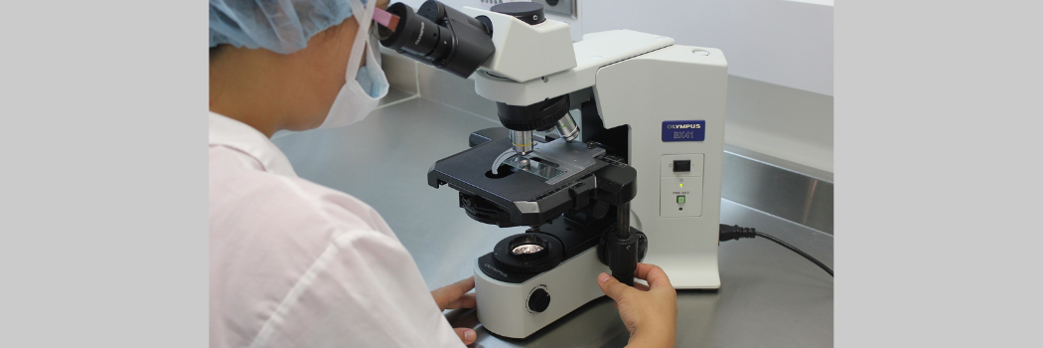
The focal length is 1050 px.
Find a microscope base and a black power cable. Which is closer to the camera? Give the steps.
Microscope base: at (549, 283), depth ≈ 128.0 cm
Black power cable: at (754, 233), depth ≈ 148.0 cm
Comparison: 128.0 < 148.0
Answer: microscope base
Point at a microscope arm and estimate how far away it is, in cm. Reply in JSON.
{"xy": [571, 78], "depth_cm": 119.6}
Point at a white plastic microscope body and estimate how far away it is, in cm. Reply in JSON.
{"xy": [650, 114], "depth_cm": 128.3}
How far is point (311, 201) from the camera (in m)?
0.863
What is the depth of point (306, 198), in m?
0.863
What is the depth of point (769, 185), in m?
1.598
